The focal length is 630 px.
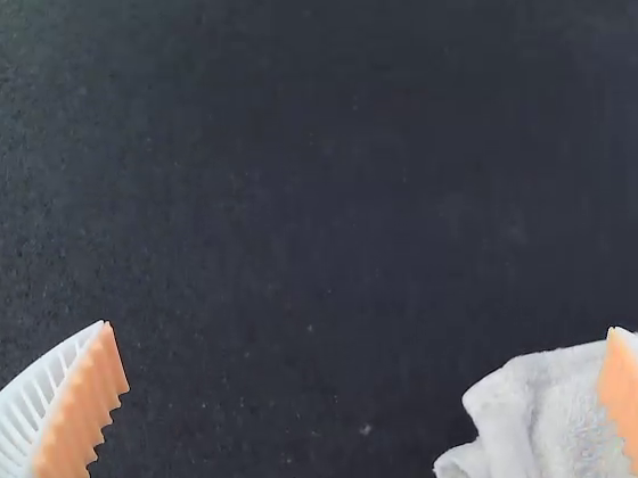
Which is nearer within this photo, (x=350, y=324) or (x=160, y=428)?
(x=160, y=428)

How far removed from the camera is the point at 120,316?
0.251 meters

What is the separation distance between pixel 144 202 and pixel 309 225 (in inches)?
3.05

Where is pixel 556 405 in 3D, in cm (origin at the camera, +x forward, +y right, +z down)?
(23.6, 9.7, 6.9)

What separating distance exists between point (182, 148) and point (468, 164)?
140mm

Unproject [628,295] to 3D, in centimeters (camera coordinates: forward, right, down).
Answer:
(27.2, 14.9, 2.8)

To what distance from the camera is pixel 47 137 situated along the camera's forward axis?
11.55 inches

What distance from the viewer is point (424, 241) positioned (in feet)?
0.914

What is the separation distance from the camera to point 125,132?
11.70 inches

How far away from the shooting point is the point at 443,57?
0.338 meters

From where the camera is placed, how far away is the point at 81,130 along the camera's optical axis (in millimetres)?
297

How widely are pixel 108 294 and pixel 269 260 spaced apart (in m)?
0.073

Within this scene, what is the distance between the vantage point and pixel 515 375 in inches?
9.45

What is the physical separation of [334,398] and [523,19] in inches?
10.60

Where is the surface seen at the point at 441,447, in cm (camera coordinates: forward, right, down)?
(23.4, 4.7, 8.3)

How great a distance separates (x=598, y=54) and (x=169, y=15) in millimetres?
271

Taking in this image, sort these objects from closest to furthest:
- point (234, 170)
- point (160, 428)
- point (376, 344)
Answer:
point (160, 428)
point (376, 344)
point (234, 170)

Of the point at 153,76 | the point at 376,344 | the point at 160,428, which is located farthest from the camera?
the point at 153,76

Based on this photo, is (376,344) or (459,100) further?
(459,100)

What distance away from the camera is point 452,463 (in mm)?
224

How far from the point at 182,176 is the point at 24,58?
0.144 metres

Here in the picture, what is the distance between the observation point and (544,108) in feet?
1.069
